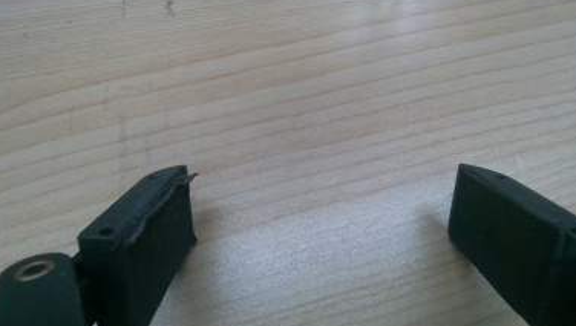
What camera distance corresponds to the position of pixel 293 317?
9.7 centimetres

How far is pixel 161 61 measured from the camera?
14.1cm

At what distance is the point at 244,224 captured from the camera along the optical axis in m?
0.110

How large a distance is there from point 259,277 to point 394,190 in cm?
5.4

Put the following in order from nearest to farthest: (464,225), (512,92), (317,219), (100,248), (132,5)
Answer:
1. (100,248)
2. (464,225)
3. (317,219)
4. (512,92)
5. (132,5)

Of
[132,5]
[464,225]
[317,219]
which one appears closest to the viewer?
[464,225]

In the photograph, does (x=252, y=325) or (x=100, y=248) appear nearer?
(x=100, y=248)

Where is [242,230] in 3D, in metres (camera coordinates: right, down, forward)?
(-0.015, 0.022, 0.109)

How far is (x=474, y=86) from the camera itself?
0.135 metres

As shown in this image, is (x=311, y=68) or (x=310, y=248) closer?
(x=310, y=248)

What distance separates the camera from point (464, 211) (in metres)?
0.087

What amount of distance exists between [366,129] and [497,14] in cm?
9.1

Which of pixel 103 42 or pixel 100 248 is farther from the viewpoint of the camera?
pixel 103 42

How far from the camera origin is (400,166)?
0.392 feet

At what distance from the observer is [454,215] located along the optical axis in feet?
0.312

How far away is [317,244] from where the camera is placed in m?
0.107

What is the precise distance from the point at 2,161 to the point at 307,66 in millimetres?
121

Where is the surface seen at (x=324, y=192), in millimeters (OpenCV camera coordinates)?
(12, 10, 115)

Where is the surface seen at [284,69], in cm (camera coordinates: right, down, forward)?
(-0.2, -3.9, 13.9)

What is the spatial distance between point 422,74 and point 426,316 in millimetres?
92

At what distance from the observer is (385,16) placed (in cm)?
15.4

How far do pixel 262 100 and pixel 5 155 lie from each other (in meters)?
0.098

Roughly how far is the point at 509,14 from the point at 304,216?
0.448 feet
